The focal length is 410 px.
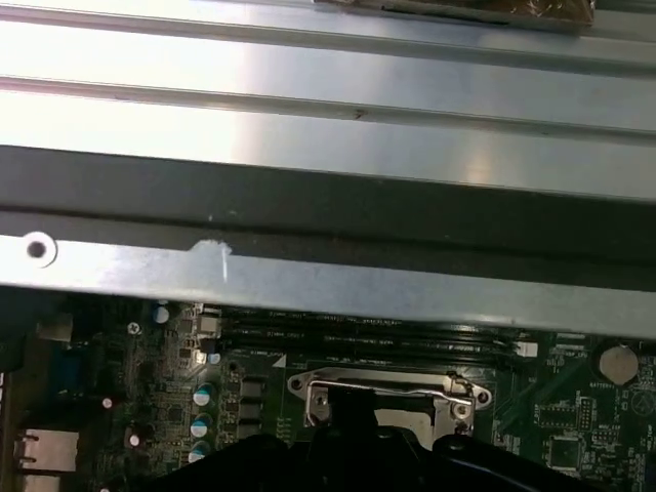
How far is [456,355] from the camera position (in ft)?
0.673

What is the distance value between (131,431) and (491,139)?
249 millimetres

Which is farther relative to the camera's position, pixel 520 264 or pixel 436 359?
pixel 436 359

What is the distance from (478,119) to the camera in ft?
0.776

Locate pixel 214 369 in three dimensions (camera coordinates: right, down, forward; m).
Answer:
(-0.057, 0.059, 0.203)

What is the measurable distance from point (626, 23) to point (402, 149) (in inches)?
6.15

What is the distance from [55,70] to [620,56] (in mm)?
321

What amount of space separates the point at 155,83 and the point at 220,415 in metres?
0.181

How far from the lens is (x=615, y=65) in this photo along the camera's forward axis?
0.779 ft

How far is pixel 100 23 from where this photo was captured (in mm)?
222

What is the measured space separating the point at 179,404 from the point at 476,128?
0.728 feet

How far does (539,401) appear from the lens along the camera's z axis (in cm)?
20.8

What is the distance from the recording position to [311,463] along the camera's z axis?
3.76 inches

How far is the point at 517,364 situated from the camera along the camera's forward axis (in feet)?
0.677

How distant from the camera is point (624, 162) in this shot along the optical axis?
238 mm

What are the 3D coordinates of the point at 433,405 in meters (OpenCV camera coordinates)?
(0.052, 0.076, 0.200)

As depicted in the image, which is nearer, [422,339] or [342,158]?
[422,339]

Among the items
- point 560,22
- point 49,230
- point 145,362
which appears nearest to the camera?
point 49,230

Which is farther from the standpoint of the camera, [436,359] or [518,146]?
[518,146]

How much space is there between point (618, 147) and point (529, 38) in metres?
0.083

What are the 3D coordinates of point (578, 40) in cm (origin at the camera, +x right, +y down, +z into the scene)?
(14.9, -12.5, 23.8)

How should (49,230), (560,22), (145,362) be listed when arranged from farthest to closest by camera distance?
(560,22)
(145,362)
(49,230)

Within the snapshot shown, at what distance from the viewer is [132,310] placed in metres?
0.203
